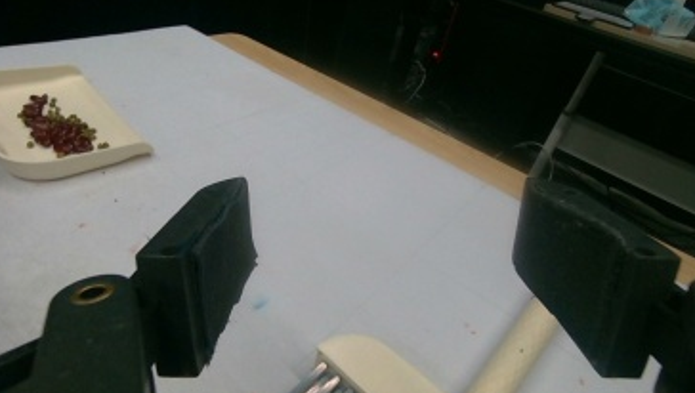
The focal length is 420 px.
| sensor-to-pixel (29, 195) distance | 300 mm. |
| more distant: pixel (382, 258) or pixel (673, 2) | Pixel (673, 2). |
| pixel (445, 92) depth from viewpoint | 2011 mm. |
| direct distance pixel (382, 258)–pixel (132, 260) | 174 mm. |
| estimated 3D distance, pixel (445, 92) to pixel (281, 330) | 1926 mm. |
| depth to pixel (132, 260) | 272 mm. |
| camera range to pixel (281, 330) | 252 mm. |
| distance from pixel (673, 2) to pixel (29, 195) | 1351 mm. |
